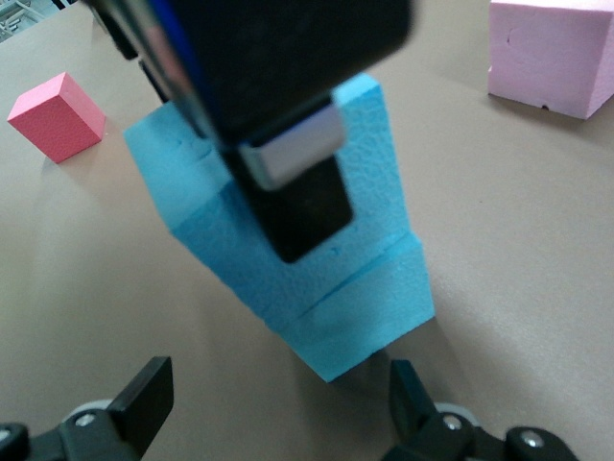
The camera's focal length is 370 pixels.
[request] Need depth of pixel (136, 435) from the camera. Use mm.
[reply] 118 mm
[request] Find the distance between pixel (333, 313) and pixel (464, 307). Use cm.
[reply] 7.2 cm
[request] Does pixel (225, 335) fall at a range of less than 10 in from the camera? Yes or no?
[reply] yes
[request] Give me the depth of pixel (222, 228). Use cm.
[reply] 9.0 cm
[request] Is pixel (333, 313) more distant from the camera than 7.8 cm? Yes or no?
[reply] yes
